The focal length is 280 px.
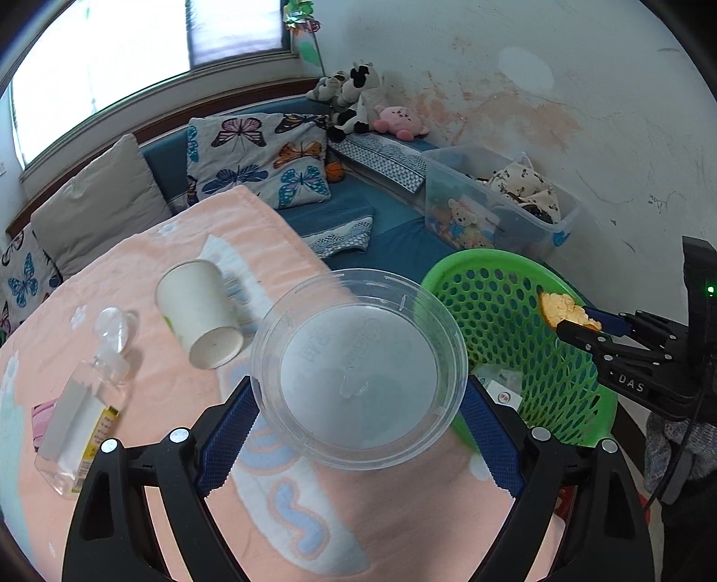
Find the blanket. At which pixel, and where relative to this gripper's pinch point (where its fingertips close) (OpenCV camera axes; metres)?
[278, 528], offset (-0.055, 0.121, 0.008)

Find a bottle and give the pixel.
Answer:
(85, 417)

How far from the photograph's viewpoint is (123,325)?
0.221m

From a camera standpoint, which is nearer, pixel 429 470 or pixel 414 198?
pixel 429 470

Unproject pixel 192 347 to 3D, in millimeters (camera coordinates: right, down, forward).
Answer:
(-127, 33, 183)

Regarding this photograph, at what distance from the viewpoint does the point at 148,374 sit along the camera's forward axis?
207 mm

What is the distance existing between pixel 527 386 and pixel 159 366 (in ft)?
1.602

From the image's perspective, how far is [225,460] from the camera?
0.073 metres

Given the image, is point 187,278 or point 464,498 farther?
point 187,278

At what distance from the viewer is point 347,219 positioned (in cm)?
87.5

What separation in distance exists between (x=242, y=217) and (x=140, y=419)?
0.982 feet

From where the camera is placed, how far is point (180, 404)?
19.2 cm

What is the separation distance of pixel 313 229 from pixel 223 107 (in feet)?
3.033

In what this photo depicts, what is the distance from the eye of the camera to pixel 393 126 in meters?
0.911

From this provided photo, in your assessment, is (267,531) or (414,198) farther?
(414,198)

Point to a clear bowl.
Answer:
[359,372]

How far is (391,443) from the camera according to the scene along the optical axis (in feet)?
0.353

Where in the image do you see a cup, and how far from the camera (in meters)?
[200, 314], 0.193 meters

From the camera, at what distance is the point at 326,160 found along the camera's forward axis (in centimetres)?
109.1

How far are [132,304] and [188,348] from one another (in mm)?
176

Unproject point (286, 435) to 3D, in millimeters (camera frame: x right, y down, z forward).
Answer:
(-31, 57, 107)
